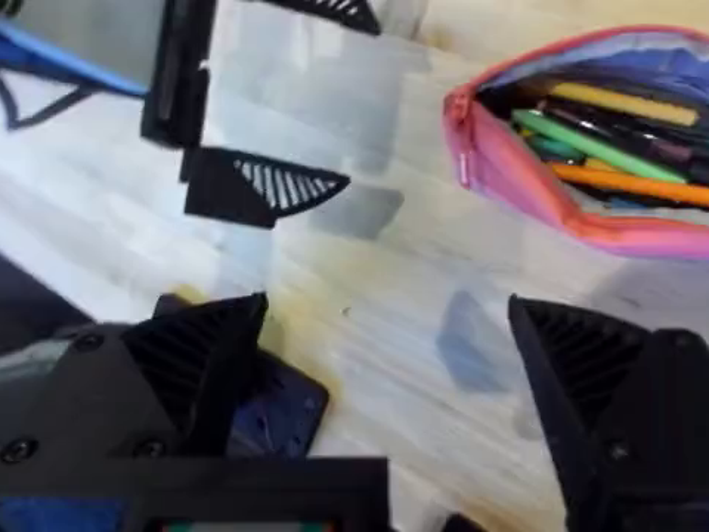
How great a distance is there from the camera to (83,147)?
0.59 metres

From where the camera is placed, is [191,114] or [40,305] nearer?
[191,114]

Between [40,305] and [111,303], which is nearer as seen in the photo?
[111,303]

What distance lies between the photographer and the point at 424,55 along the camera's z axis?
1.390 feet

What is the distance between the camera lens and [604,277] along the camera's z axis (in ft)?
1.19

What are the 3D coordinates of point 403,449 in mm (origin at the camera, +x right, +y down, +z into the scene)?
(40, 146, 429)

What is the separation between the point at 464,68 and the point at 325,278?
202mm

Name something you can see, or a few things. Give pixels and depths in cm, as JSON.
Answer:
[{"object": "pink bag", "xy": [656, 141], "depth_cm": 31.1}]

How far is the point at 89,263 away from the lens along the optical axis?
58.9 centimetres

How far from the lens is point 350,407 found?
0.45 m

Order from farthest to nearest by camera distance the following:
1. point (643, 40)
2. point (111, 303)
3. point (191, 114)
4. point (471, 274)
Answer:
1. point (111, 303)
2. point (471, 274)
3. point (191, 114)
4. point (643, 40)

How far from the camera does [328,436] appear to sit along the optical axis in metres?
0.46

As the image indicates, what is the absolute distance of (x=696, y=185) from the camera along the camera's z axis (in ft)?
0.98

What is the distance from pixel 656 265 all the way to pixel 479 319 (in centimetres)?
12.6

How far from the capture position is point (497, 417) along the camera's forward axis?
1.300ft

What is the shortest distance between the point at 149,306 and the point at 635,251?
1.457 feet

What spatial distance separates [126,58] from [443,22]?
9.86 inches

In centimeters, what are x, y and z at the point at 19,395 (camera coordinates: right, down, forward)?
(-17.9, 6.9, 30.0)
